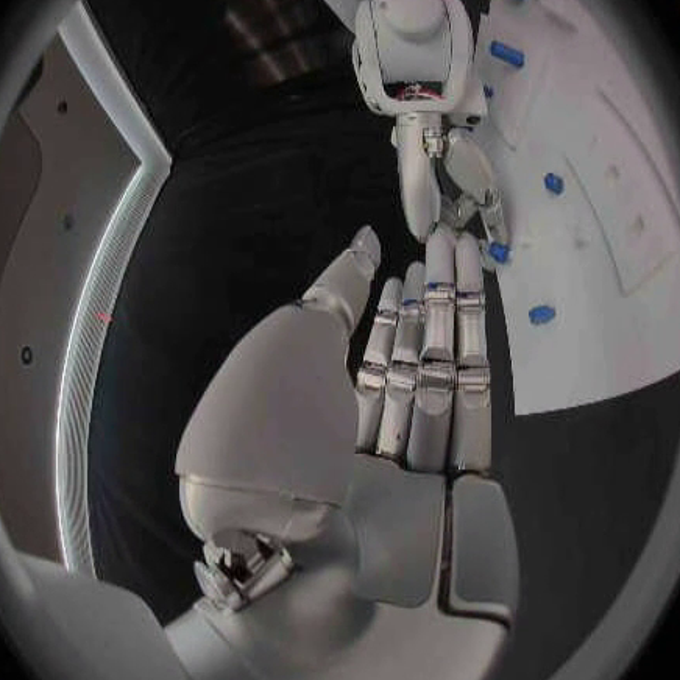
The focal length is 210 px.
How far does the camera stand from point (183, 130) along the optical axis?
3.198 ft

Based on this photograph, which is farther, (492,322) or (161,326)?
(161,326)

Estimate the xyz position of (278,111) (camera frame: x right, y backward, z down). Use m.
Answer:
(-0.388, -1.010, -1.167)

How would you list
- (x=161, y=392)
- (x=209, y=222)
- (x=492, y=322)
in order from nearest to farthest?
(x=492, y=322) → (x=161, y=392) → (x=209, y=222)

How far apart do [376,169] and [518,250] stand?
0.801m

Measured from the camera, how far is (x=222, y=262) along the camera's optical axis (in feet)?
2.498

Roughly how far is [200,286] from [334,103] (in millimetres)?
1155

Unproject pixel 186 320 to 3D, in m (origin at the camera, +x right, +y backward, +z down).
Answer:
(-0.612, -0.712, -0.058)

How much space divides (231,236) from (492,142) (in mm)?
912

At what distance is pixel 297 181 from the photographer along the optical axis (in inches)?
32.85

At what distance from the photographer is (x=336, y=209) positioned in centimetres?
76.0

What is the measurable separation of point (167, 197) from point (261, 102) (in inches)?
31.68

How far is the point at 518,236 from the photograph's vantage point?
0.624ft

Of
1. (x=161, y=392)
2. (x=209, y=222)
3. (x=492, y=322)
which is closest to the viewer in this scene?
(x=492, y=322)

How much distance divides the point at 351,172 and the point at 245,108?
3.203 feet

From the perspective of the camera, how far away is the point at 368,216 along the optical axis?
0.734m

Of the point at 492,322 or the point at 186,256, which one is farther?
the point at 186,256

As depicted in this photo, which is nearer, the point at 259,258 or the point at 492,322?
the point at 492,322

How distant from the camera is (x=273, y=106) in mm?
1014

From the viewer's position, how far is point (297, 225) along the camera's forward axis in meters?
0.762

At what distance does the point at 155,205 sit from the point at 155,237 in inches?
12.55

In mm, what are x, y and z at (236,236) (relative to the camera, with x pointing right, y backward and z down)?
(-438, -789, -350)

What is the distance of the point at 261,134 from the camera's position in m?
0.995
